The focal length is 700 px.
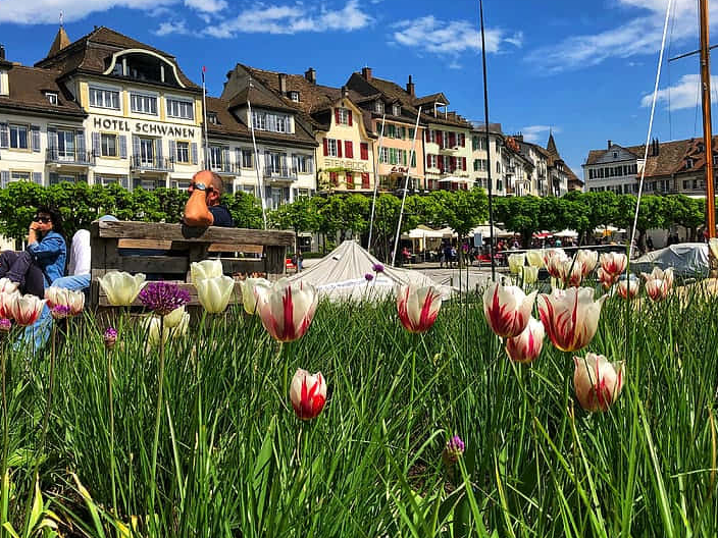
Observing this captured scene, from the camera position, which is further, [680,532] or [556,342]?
[556,342]

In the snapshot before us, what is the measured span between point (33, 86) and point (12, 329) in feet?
148

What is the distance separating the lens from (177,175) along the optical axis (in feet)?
154

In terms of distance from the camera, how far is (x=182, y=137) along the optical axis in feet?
154

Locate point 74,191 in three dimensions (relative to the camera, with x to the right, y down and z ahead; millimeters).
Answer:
(-14703, -4050, 36522)

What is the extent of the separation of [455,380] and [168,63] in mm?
48303

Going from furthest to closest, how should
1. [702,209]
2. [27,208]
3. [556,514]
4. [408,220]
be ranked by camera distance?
1. [702,209]
2. [408,220]
3. [27,208]
4. [556,514]

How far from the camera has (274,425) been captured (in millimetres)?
1436

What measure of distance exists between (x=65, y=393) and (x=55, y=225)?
3853 millimetres

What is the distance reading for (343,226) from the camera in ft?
149

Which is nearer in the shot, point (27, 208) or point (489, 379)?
point (489, 379)

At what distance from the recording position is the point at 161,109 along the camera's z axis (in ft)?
152

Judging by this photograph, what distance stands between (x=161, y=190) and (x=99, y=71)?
33.0ft

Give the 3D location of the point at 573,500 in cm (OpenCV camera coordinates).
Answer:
(41, 44, 132)

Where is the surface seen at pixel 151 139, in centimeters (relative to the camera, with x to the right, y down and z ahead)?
(-1354, -850, 4587)

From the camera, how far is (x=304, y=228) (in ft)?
145

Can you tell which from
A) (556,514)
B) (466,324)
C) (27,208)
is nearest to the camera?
(556,514)

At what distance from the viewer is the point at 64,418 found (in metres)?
2.04

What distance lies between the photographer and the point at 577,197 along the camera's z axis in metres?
52.7

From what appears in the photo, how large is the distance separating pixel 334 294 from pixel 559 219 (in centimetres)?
4744

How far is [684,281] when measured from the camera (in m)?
3.29

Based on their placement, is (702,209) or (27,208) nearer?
(27,208)

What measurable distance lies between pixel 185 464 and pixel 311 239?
5199 centimetres
